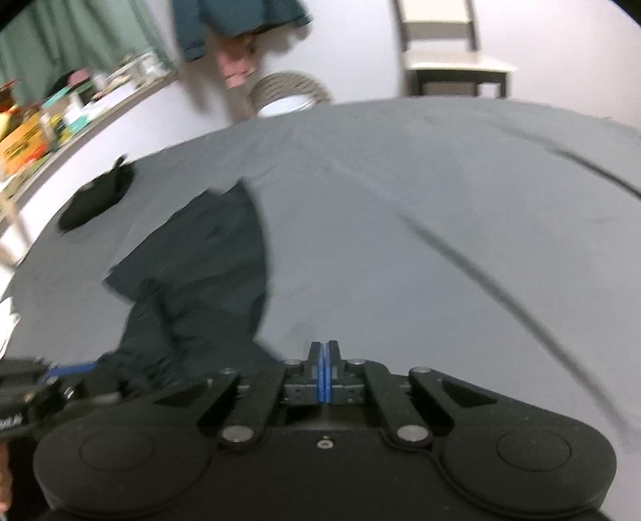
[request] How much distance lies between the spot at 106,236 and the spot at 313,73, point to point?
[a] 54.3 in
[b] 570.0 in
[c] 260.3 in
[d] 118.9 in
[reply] a
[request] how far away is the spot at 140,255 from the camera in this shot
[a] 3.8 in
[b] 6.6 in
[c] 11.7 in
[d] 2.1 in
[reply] c
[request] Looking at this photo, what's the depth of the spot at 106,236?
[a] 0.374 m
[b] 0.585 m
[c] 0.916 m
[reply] a
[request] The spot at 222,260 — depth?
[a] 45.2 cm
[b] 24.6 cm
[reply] b
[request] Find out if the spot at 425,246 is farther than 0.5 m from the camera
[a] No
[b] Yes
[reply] a
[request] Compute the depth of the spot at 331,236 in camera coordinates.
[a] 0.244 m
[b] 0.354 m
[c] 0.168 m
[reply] a
